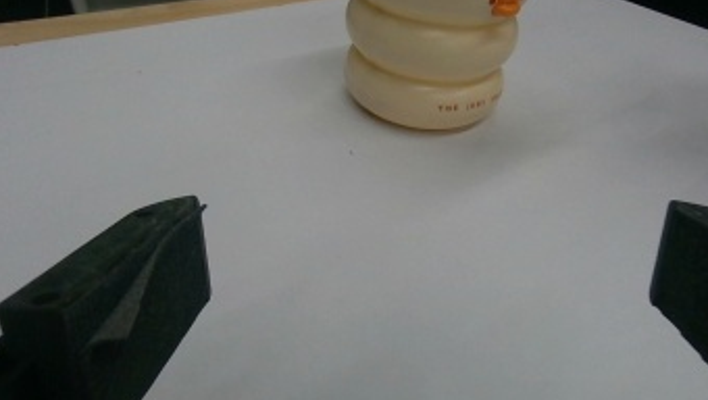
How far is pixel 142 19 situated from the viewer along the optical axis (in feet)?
1.336

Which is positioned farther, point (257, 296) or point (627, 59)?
point (627, 59)

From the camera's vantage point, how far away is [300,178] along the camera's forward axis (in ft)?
0.769

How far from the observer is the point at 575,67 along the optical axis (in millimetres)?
361

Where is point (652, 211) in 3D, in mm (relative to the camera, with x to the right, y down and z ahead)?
(161, 6, 232)

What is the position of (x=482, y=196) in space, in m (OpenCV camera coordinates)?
(0.067, -0.002, 0.233)

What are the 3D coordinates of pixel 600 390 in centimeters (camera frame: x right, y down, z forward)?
(8.9, 6.8, 15.7)

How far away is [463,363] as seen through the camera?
163mm

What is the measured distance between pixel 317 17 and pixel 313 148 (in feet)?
0.656

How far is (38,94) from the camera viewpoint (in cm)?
27.8

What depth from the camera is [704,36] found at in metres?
0.446

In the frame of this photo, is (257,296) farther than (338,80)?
No

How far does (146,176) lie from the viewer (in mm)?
229

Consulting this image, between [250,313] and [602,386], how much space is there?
132 mm

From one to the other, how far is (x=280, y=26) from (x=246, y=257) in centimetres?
25.6

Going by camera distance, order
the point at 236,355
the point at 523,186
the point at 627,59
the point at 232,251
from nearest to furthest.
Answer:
the point at 236,355
the point at 232,251
the point at 523,186
the point at 627,59

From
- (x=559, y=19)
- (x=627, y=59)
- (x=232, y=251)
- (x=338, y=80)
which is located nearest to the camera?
(x=232, y=251)

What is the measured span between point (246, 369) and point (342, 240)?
0.069 meters

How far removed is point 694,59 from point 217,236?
1.471ft

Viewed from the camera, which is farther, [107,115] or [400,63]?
[107,115]

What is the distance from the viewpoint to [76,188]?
0.718ft

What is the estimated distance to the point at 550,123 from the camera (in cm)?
29.3
